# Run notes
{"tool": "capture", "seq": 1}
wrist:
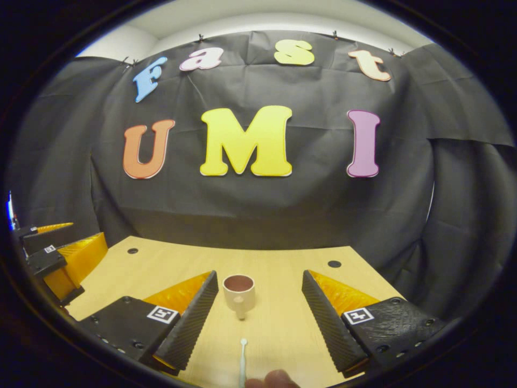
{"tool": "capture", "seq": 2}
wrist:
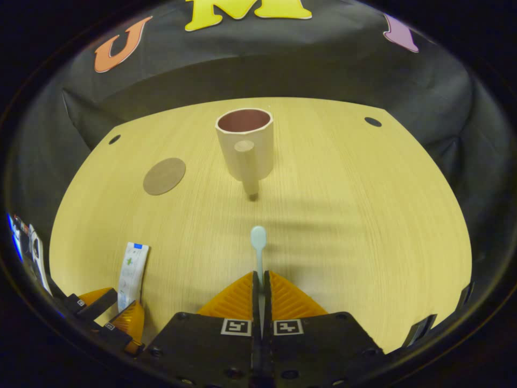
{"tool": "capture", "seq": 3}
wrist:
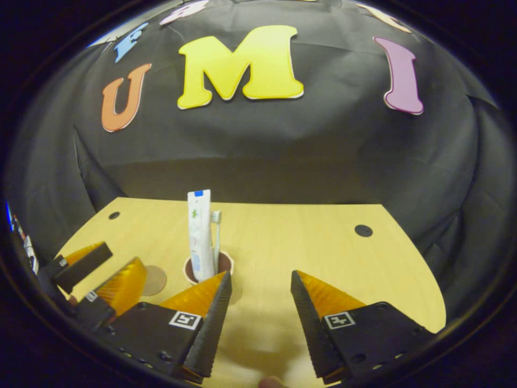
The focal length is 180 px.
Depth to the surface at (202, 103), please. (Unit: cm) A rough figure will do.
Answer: Estimated at 40 cm.
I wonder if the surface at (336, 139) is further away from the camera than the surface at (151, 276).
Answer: yes
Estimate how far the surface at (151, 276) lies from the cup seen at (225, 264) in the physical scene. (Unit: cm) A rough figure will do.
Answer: Roughly 20 cm.
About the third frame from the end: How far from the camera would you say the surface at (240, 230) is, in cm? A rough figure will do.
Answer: Close to 67 cm.
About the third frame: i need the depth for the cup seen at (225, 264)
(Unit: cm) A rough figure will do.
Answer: About 23 cm from the camera.
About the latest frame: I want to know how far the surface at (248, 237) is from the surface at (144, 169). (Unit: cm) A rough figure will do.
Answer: I'd say 46 cm.
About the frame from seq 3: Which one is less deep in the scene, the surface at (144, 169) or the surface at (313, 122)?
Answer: Looks like the surface at (313, 122).
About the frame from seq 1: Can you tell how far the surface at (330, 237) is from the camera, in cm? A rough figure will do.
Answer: Looks like 65 cm.
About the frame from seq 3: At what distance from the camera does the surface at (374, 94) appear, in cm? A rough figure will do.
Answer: Somewhere near 31 cm.
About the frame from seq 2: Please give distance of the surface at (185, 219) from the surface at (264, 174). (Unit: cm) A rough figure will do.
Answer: That's roughly 14 cm.
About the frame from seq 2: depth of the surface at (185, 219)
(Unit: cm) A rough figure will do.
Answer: Roughly 24 cm.
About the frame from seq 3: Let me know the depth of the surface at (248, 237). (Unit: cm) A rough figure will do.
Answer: About 40 cm from the camera.
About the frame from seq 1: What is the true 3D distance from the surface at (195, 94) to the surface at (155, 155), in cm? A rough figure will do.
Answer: Roughly 35 cm in a straight line.
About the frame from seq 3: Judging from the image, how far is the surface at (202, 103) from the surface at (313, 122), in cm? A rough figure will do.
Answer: ~29 cm
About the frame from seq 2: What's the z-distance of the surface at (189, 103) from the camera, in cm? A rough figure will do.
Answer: That's 51 cm.
